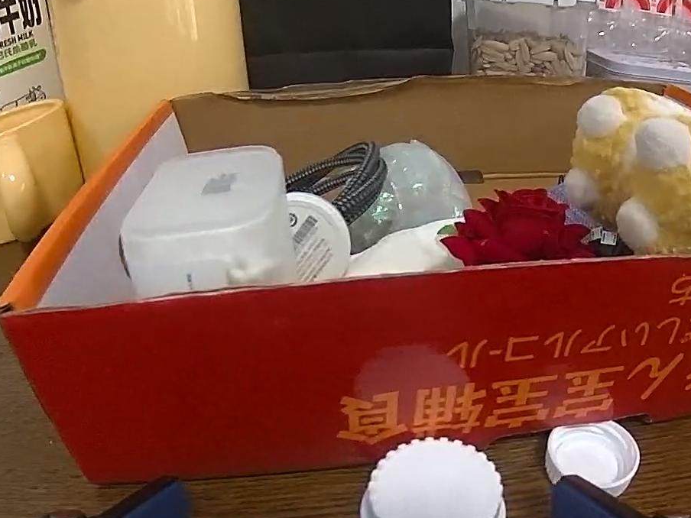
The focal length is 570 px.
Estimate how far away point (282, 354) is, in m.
0.140
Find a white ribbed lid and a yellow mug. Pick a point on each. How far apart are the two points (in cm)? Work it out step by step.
White ribbed lid: pixel (432, 503), depth ≈ 14.7 cm
Yellow mug: pixel (15, 169), depth ≈ 27.8 cm
Gap in the image plane ≈ 26.7 cm
Depth gap = 27.8 - 14.7 = 13.1 cm
Total distance = √(gap in the image plane² + depth gap²) = √(26.7² + 13.1²) = 29.7 cm
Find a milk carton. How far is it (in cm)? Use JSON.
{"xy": [2, 21], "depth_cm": 34.6}
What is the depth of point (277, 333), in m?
0.136
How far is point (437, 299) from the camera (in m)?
0.134
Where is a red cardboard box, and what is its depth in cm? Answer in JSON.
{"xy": [329, 372], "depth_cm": 14.6}
